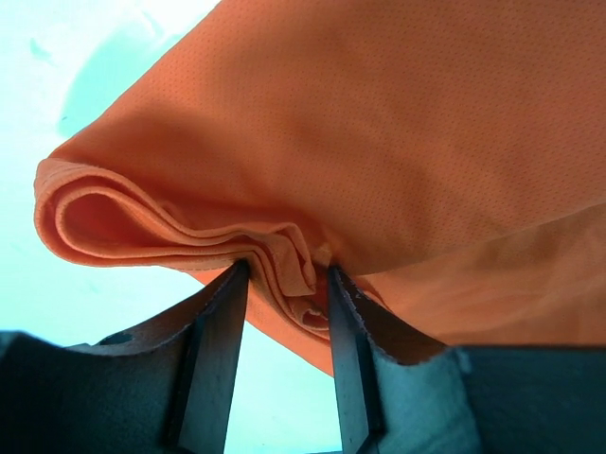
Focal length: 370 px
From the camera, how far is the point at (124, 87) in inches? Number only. 4.6
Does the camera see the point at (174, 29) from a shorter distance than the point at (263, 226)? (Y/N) Y
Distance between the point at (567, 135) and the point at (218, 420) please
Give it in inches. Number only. 4.9
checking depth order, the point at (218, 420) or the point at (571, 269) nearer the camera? point at (218, 420)
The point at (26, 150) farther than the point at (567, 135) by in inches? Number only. 1.5
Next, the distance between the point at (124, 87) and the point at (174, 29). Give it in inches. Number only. 1.1
